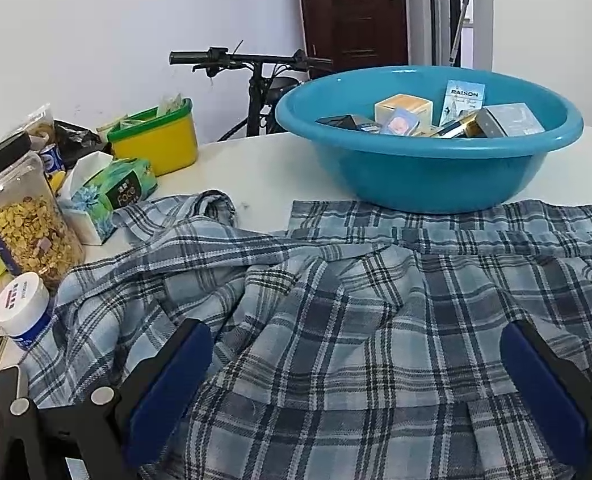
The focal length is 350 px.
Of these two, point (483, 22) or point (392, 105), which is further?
point (483, 22)

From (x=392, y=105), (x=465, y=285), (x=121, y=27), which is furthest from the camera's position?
(x=121, y=27)

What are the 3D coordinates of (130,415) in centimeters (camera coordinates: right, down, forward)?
(-4.1, 4.1, 6.8)

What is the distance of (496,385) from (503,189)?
0.585 ft

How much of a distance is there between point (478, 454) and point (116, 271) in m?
0.271

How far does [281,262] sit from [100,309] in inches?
5.68

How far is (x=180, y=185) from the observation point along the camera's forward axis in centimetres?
47.4

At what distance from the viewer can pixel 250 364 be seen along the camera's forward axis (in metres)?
0.193

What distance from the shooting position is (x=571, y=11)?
95.9 centimetres

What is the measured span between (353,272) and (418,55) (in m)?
3.719

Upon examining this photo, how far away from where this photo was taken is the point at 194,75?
125.4cm

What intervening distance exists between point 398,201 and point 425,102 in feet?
0.688

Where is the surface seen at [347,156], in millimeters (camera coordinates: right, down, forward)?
(43, -73, 293)

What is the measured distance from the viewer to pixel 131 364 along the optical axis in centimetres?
20.2

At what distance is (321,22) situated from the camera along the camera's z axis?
347.4 centimetres

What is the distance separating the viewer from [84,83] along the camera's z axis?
2.236ft

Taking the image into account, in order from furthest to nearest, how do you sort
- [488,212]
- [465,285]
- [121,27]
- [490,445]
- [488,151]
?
[121,27] > [488,212] > [465,285] > [488,151] > [490,445]

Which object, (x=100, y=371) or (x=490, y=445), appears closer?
(x=490, y=445)

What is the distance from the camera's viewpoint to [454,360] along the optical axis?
19.4 centimetres

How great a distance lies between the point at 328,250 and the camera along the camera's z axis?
28.1 cm

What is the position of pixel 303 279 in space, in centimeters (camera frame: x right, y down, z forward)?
(0.5, 2.8, 24.3)

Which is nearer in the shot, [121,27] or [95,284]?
[95,284]

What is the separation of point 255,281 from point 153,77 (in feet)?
3.367
